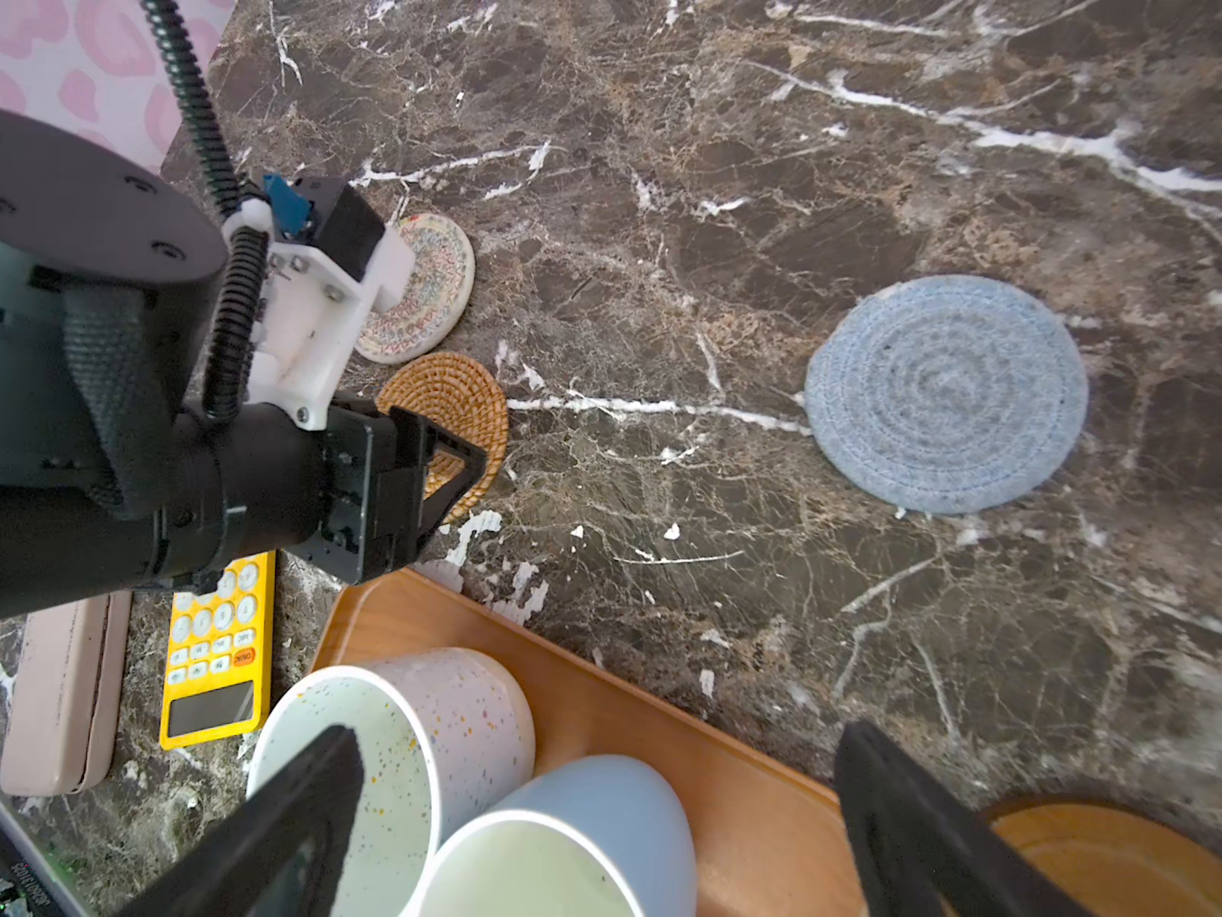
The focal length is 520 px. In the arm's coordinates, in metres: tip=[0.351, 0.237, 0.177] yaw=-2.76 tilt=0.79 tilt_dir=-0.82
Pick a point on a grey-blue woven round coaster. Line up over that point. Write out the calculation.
Grey-blue woven round coaster: at (947, 377)
Where the gripper would land: (708, 659)
Error right in the picture ≈ 0.114 m
Error up in the picture ≈ 0.116 m
Picture right, in the arm's axes = (cos(yaw), sin(yaw)) = (cos(-2.76), sin(-2.76)) = (-0.928, -0.372)
Picture up, in the arm's axes = (-sin(yaw), cos(yaw)) = (0.372, -0.928)
Move = error right · picture right + error up · picture up = 0.114 · (-0.928, -0.372) + 0.116 · (0.372, -0.928) = (-0.063, -0.150) m
Goal = tip + move = (0.351, 0.237) + (-0.063, -0.150) = (0.288, 0.087) m
Length of the move = √((-0.063)² + (-0.150)²) = 0.163 m
Lined up to begin with (within 0.02 m)? 0.163 ≥ 0.02, so no
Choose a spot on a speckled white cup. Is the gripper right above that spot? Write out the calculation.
Speckled white cup: at (438, 714)
Where the gripper would land: (708, 659)
Error right in the picture ≈ -0.090 m
Error up in the picture ≈ -0.013 m
Picture right, in the arm's axes = (cos(yaw), sin(yaw)) = (cos(-2.76), sin(-2.76)) = (-0.928, -0.372)
Picture up, in the arm's axes = (-sin(yaw), cos(yaw)) = (0.372, -0.928)
Move = error right · picture right + error up · picture up = -0.090 · (-0.928, -0.372) + (-0.013) · (0.372, -0.928) = (0.079, 0.046) m
Goal = tip + move = (0.351, 0.237) + (0.079, 0.046) = (0.430, 0.283) m
Length of the move = √(0.079² + 0.046²) = 0.091 m
Lined up (within 0.02 m)? 0.091 ≥ 0.02, so no
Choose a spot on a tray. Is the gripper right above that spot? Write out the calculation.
Tray: at (774, 857)
Where the gripper would land: (708, 659)
Error right in the picture ≈ 0.023 m
Error up in the picture ≈ -0.074 m
Picture right, in the arm's axes = (cos(yaw), sin(yaw)) = (cos(-2.76), sin(-2.76)) = (-0.928, -0.372)
Picture up, in the arm's axes = (-sin(yaw), cos(yaw)) = (0.372, -0.928)
Move = error right · picture right + error up · picture up = 0.023 · (-0.928, -0.372) + (-0.074) · (0.372, -0.928) = (-0.049, 0.060) m
Goal = tip + move = (0.351, 0.237) + (-0.049, 0.060) = (0.302, 0.297) m
Length of the move = √((-0.049)² + 0.060²) = 0.077 m
Lined up (within 0.02 m)? 0.077 ≥ 0.02, so no
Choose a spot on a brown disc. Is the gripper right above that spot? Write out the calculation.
Brown disc: at (443, 387)
Where the gripper would land: (708, 659)
Error right in the picture ≈ -0.158 m
Error up in the picture ≈ 0.151 m
Picture right, in the arm's axes = (cos(yaw), sin(yaw)) = (cos(-2.76), sin(-2.76)) = (-0.928, -0.372)
Picture up, in the arm's axes = (-sin(yaw), cos(yaw)) = (0.372, -0.928)
Move = error right · picture right + error up · picture up = -0.158 · (-0.928, -0.372) + 0.151 · (0.372, -0.928) = (0.203, -0.081) m
Goal = tip + move = (0.351, 0.237) + (0.203, -0.081) = (0.554, 0.156) m
Length of the move = √(0.203² + (-0.081)²) = 0.219 m
Lined up (within 0.02 m)? 0.219 ≥ 0.02, so no
